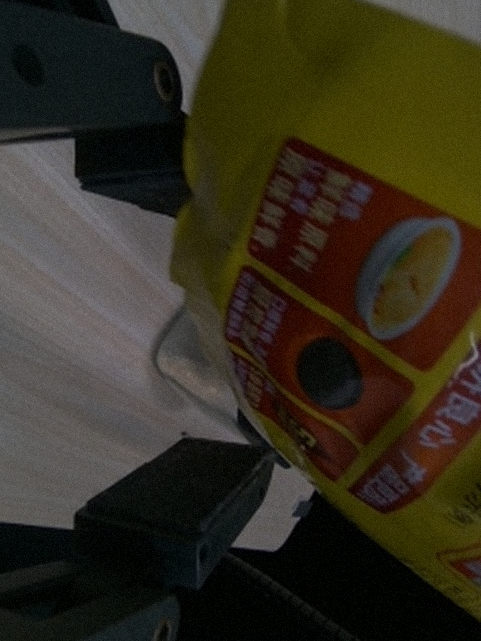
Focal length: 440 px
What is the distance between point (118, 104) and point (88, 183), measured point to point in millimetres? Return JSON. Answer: {"result_mm": 25}
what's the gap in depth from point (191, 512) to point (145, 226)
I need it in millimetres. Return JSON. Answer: {"result_mm": 132}
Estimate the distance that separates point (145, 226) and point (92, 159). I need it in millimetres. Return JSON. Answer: {"result_mm": 136}
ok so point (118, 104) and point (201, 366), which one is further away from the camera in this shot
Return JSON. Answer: {"result": "point (201, 366)"}
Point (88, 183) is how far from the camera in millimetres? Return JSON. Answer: {"result_mm": 83}
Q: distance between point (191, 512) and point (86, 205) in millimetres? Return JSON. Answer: {"result_mm": 145}
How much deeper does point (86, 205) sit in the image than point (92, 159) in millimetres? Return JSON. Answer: {"result_mm": 106}
